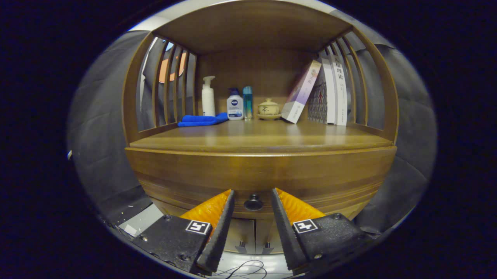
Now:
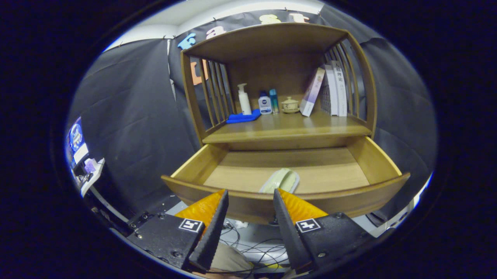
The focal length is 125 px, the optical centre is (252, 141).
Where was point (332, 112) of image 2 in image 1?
[328, 119]
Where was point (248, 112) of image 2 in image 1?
[211, 113]
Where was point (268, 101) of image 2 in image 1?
[239, 102]
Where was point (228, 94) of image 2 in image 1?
[190, 90]
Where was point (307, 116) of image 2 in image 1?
[293, 122]
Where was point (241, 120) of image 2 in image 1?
[198, 123]
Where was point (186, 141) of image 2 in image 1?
hidden
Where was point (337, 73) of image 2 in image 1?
[337, 69]
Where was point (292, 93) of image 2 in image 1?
[273, 96]
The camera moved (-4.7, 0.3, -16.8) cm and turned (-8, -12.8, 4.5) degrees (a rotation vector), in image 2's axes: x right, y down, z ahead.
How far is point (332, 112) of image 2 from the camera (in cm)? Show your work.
Match in image 1: (328, 119)
Lens distortion: too large to triangulate
Estimated depth ≈ 40.0 cm
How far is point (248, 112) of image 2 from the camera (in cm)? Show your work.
Match in image 1: (211, 113)
Lens distortion: too large to triangulate
Estimated depth ≈ 57.4 cm
